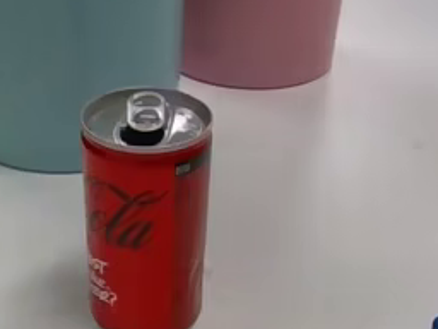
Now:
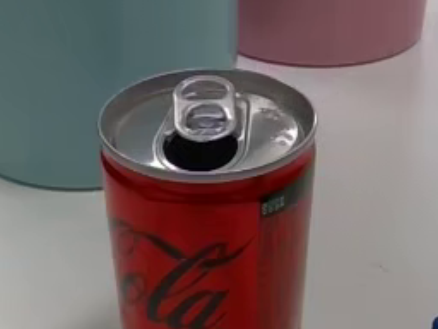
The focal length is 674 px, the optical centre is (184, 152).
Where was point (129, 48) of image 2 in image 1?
[97, 68]
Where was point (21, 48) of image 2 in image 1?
[17, 64]
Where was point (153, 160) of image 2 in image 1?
[113, 139]
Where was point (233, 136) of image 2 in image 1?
[162, 129]
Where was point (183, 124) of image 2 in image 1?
[133, 120]
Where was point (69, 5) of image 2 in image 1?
[55, 35]
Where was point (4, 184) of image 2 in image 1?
out of view
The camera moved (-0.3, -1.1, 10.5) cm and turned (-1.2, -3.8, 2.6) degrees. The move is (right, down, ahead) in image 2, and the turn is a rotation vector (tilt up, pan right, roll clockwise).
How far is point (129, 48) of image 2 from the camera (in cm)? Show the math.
Match in image 1: (97, 68)
Lens distortion: small
Without the rotation = (97, 68) rotated by (1.2, 3.8, -2.6) degrees = (138, 57)
Disparity in x = 138 - 129 = 9 px, too small to triangulate
Depth: about 28.4 cm
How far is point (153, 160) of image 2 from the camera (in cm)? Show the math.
Match in image 1: (113, 139)
Lens distortion: small
Without the rotation = (113, 139) rotated by (1.2, 3.8, -2.6) degrees = (157, 127)
Disparity in y = 127 - 160 = -33 px
Pixels from centre = 127 - 152 = -25 px
Depth = (focal length * move down - pixels from centre * move ahead) / disparity = (674 * (-1.1) - (-25) * 10.5) / (-33) = (-741.4 - (-262.5)) / (-33) = -478.9 / (-33) = 14.5 cm
